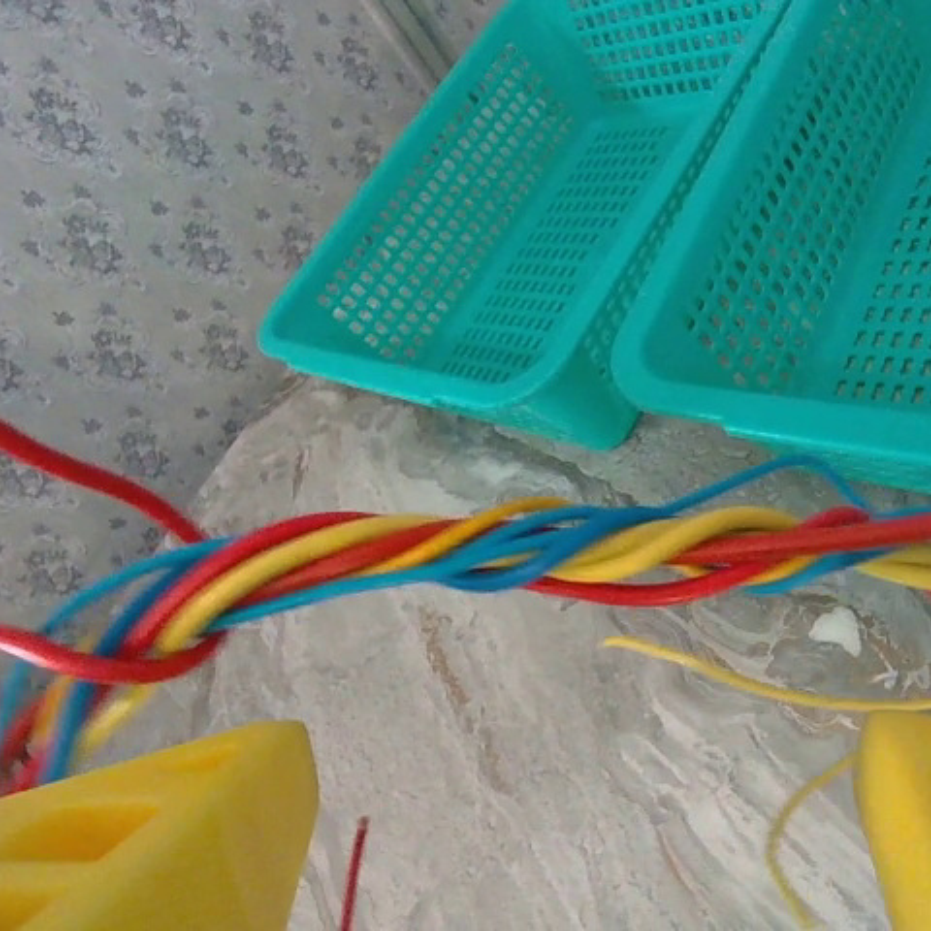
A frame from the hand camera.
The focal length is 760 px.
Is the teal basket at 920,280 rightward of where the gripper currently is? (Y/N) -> Y
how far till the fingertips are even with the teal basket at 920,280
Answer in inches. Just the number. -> 12.0
